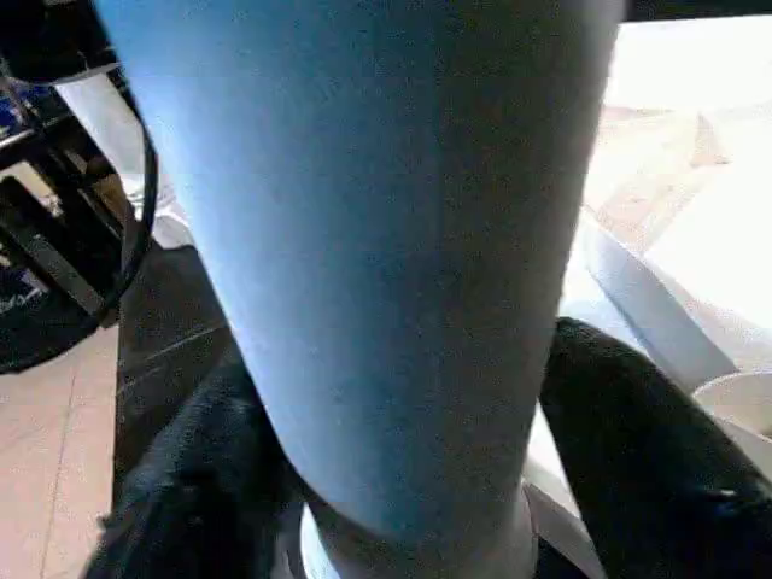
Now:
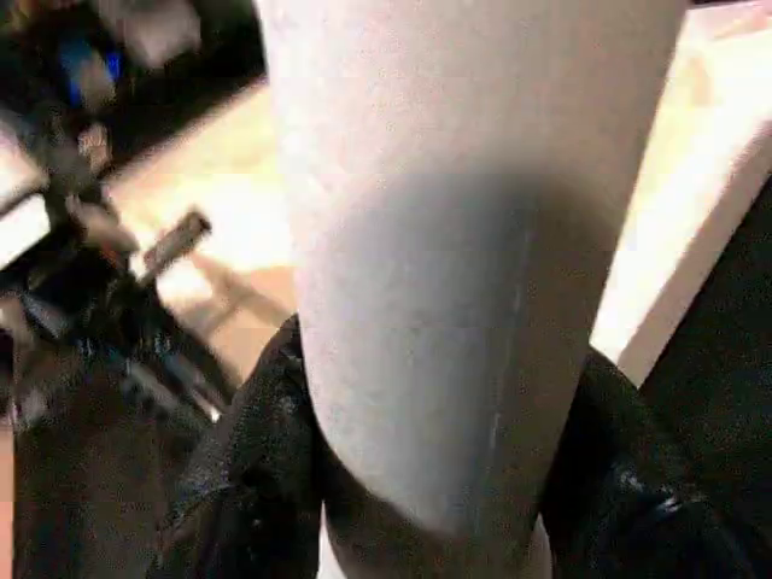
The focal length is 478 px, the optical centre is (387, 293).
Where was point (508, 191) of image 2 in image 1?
moved
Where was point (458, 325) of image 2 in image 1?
moved
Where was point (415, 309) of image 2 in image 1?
moved
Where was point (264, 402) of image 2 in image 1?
on the gripper
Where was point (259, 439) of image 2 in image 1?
on the gripper
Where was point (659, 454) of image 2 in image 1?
on the gripper
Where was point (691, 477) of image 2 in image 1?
on the gripper
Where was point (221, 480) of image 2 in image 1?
on the gripper
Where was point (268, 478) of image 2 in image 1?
on the gripper
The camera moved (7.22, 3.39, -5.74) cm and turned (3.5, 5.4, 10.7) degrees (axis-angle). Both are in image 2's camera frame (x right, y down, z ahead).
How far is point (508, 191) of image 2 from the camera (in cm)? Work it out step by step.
Same point in image 1: it moved, so can't triangulate
Estimated depth ≈ 4.4 cm
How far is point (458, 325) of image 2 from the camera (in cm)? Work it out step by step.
Same point in image 1: it moved, so can't triangulate
Estimated depth ≈ 5.1 cm
